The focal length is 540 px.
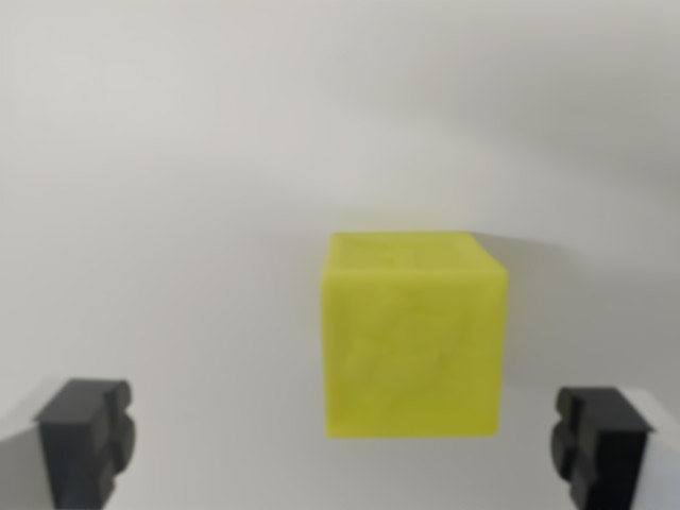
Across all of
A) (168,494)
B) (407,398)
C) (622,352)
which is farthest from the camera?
(168,494)

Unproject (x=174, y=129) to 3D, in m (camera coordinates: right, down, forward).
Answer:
(-0.062, -0.046, 0.193)

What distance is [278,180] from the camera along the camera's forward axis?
0.20 m

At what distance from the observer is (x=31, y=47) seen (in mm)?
186

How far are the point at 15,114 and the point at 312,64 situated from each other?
10.7cm

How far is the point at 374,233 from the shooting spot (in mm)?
202

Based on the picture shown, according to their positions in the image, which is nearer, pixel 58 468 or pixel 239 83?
pixel 58 468

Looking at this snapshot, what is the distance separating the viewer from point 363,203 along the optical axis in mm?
200

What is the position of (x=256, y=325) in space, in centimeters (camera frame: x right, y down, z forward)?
(-3.6, 2.7, 21.3)

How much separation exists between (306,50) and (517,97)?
75mm

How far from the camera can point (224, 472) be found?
0.759 feet

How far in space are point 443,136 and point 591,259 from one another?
0.07 meters

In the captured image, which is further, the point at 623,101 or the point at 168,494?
the point at 168,494

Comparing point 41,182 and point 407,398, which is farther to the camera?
point 41,182

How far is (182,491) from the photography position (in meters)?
0.23

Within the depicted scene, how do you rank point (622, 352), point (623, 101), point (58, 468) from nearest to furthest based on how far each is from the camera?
1. point (58, 468)
2. point (623, 101)
3. point (622, 352)

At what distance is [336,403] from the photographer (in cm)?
16.7

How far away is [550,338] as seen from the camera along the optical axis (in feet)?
0.70

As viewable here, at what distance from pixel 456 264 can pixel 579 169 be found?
0.219ft

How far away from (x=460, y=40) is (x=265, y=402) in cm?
15.7

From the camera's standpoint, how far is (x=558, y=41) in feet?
0.60

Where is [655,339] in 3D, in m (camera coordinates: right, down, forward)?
(0.120, 0.032, 0.212)

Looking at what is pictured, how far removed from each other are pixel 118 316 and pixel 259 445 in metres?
0.08
